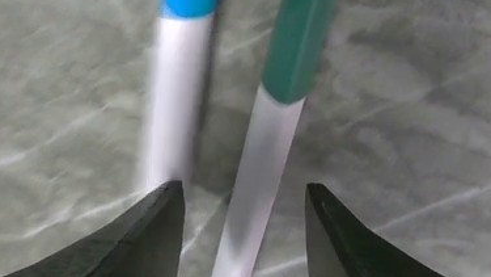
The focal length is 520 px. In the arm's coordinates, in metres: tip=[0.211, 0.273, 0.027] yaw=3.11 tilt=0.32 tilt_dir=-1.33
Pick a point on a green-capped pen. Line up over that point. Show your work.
Green-capped pen: at (271, 141)
Where the gripper would land: (243, 184)
Offset right in the image ~ 0.008 m
Offset up in the image ~ 0.017 m
Image right, in the arm's axes = (cos(yaw), sin(yaw)) = (cos(3.11), sin(3.11)) = (-1.000, 0.032)
Image up, in the arm's axes = (-sin(yaw), cos(yaw)) = (-0.032, -1.000)
Move = offset right * image right + offset up * image up = 0.008 * (-1.000, 0.032) + 0.017 * (-0.032, -1.000) = (-0.009, -0.017) m
Goal = tip + move = (0.211, 0.273) + (-0.009, -0.017) = (0.202, 0.256) m
Distance to move = sqrt((-0.009)**2 + (-0.017)**2) = 0.019 m
Already lined up (within 0.02 m)? 0.019 < 0.02, so yes
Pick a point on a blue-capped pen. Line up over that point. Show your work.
Blue-capped pen: at (182, 29)
Where the gripper would land: (243, 184)
Offset right in the image ~ -0.013 m
Offset up in the image ~ 0.051 m
Image right, in the arm's axes = (cos(yaw), sin(yaw)) = (cos(3.11), sin(3.11)) = (-1.000, 0.032)
Image up, in the arm's axes = (-sin(yaw), cos(yaw)) = (-0.032, -1.000)
Move = offset right * image right + offset up * image up = -0.013 * (-1.000, 0.032) + 0.051 * (-0.032, -1.000) = (0.011, -0.051) m
Goal = tip + move = (0.211, 0.273) + (0.011, -0.051) = (0.222, 0.222) m
Distance to move = sqrt(0.011**2 + (-0.051)**2) = 0.052 m
Already lined up (within 0.02 m)? 0.052 >= 0.02, so no
